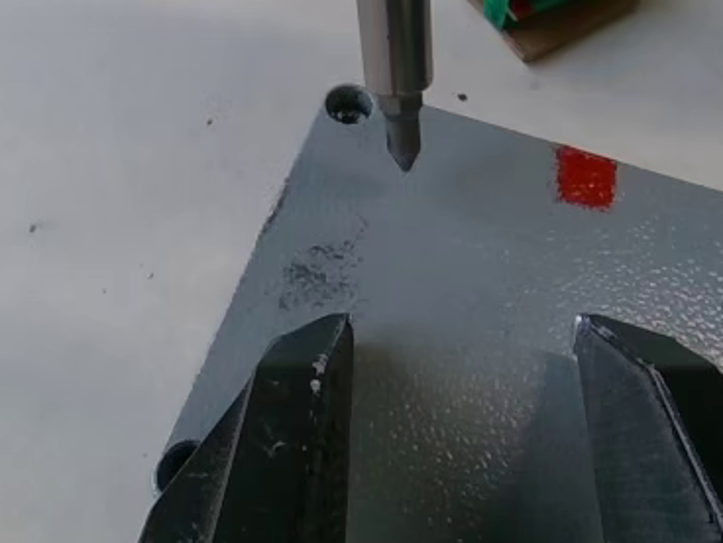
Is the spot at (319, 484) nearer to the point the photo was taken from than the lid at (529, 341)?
yes
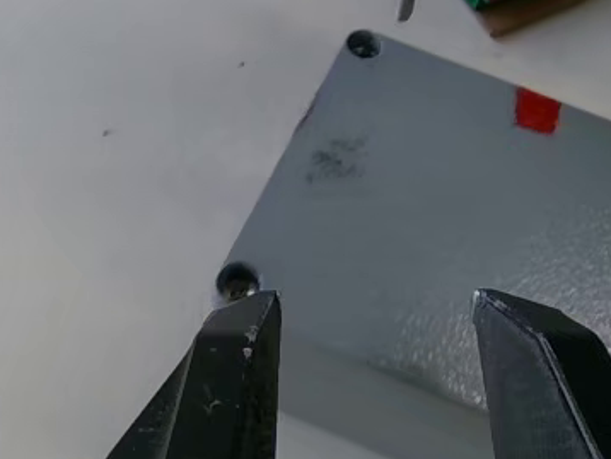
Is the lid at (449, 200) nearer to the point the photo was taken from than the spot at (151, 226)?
yes
